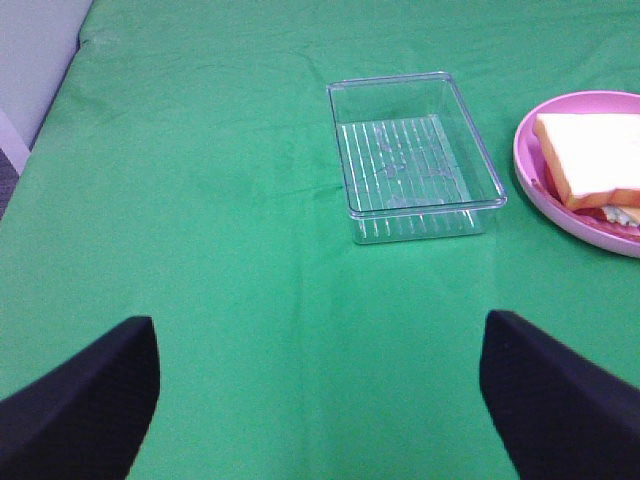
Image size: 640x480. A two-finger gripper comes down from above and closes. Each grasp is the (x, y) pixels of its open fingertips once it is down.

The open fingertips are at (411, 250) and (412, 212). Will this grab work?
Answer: Yes

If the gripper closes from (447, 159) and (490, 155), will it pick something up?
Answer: Yes

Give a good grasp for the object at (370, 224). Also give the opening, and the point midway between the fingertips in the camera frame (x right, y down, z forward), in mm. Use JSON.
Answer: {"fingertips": [[441, 154], [493, 153]], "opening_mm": 51, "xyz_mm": [147, -63, 488]}

